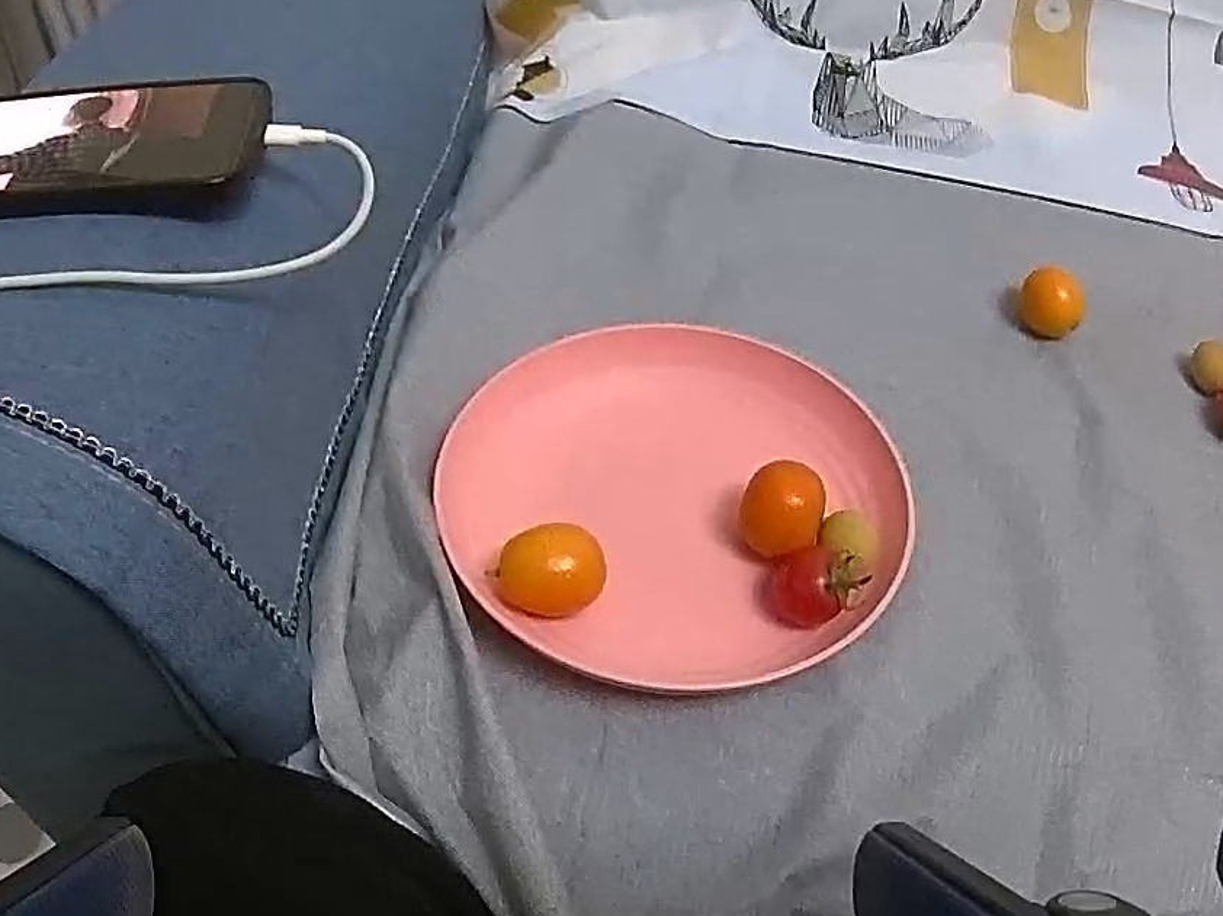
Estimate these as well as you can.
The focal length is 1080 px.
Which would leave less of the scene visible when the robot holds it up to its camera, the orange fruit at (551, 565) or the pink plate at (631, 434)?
the pink plate

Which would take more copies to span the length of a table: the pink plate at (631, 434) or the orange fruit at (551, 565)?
the orange fruit

